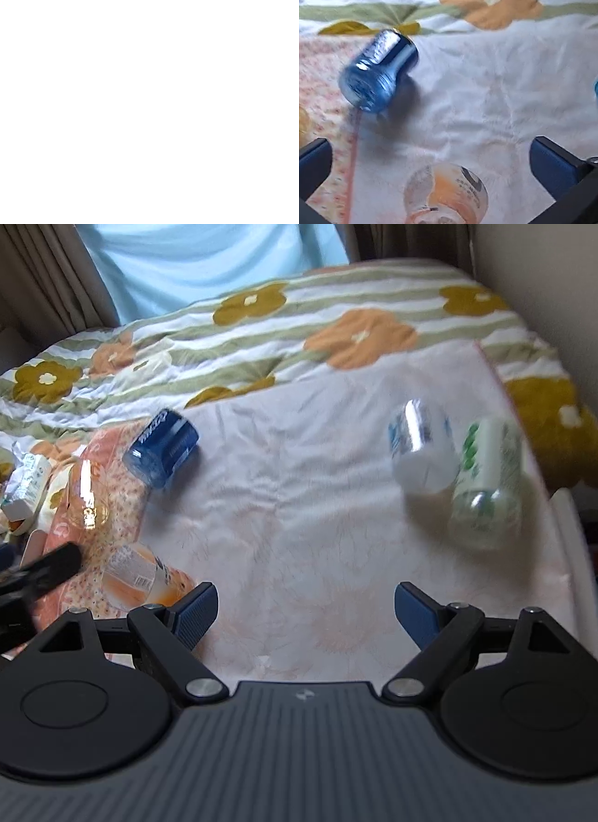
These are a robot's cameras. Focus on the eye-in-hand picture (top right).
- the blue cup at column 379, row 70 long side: 10.0cm.
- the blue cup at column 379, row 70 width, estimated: 5.6cm.
